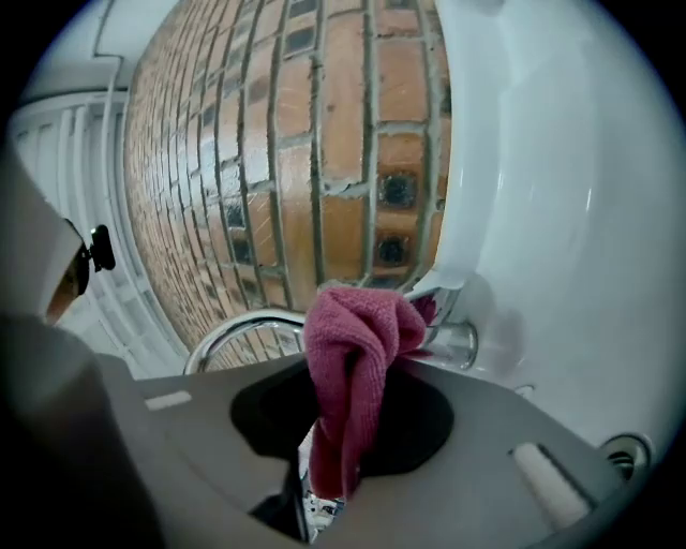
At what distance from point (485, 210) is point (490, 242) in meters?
0.03

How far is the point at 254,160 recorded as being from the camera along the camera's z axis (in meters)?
0.18

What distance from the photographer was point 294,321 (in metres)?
0.16

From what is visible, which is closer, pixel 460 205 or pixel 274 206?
pixel 460 205

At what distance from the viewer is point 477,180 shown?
0.337 ft

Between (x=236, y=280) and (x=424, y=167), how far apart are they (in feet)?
1.17

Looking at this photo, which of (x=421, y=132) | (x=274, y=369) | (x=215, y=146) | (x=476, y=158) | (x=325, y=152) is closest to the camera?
(x=274, y=369)

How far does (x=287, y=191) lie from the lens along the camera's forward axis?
18.5cm

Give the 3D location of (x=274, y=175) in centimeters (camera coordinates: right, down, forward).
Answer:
(-9.0, -12.4, 18.0)

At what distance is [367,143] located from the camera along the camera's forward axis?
0.452 ft

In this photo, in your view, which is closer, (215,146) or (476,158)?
(476,158)

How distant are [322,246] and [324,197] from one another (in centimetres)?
5.9

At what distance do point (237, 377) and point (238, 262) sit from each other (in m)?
0.27

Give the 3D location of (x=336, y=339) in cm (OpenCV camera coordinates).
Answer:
(-0.4, 3.0, 7.0)

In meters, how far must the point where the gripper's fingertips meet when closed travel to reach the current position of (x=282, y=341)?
0.28

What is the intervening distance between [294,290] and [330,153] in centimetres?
19.5

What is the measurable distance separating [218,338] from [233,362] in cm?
62.6

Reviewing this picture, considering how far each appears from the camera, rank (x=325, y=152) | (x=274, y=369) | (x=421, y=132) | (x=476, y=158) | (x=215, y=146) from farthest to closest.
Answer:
(x=215, y=146) → (x=325, y=152) → (x=421, y=132) → (x=476, y=158) → (x=274, y=369)

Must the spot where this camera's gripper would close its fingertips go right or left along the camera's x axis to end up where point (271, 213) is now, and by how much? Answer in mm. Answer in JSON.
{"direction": "left", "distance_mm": 94}

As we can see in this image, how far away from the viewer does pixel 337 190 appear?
16.8cm

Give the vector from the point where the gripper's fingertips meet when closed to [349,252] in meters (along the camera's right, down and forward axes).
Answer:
(0.013, -0.077, 0.088)

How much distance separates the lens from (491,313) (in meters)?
0.10

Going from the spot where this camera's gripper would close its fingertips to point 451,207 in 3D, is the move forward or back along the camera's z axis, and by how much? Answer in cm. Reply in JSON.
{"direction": "forward", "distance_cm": 2.3}

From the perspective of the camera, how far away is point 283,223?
20.6 cm

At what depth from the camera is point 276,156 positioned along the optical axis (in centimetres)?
16.8

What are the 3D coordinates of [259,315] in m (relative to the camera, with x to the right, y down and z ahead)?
(-0.094, 0.048, 0.163)

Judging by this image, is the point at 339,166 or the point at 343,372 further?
the point at 339,166
